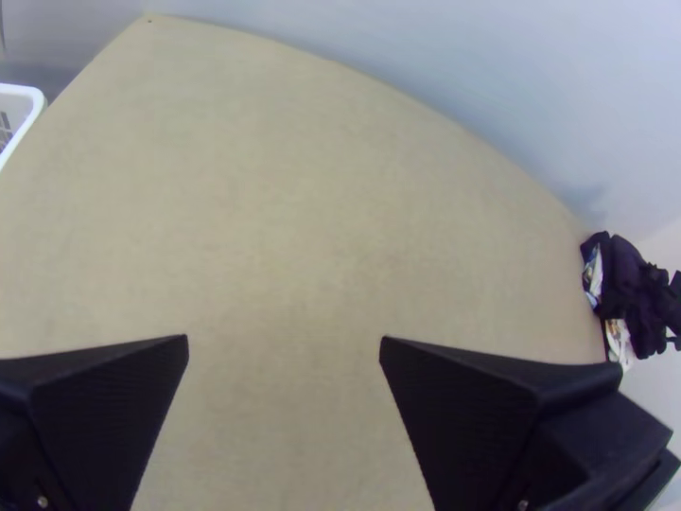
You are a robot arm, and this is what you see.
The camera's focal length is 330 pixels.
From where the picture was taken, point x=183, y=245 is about 25.5 cm away.
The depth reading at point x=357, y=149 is 38.8 cm.
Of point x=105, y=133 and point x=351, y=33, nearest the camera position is point x=105, y=133.
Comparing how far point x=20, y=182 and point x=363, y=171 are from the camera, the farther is point x=363, y=171.
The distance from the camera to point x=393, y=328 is 31.3 cm.
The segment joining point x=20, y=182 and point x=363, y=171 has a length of 38.2 cm.
